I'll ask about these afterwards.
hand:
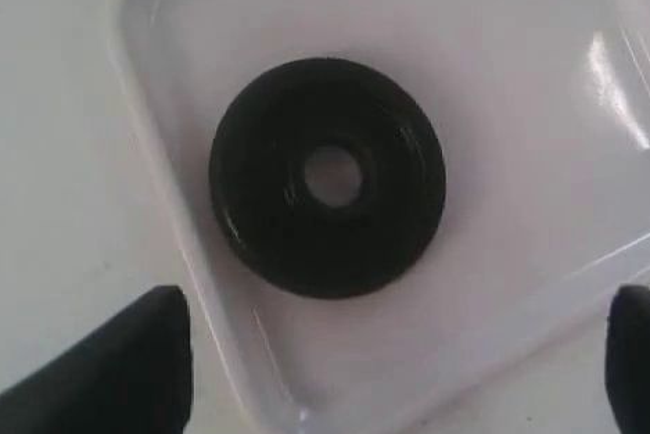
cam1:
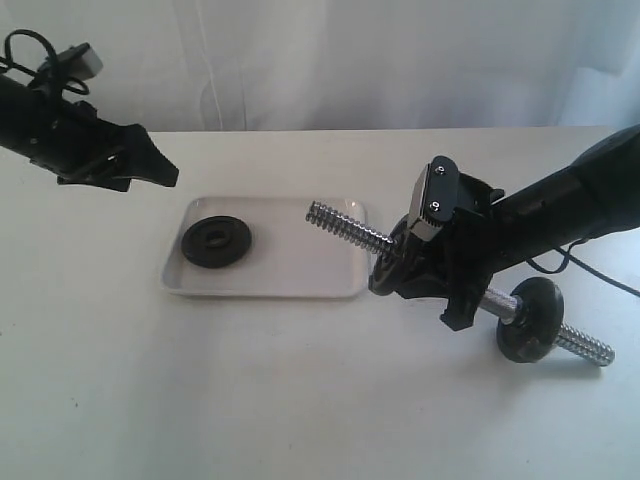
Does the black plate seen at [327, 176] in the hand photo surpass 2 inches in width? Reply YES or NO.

YES.

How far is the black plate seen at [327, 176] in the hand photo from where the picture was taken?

11.3 inches.

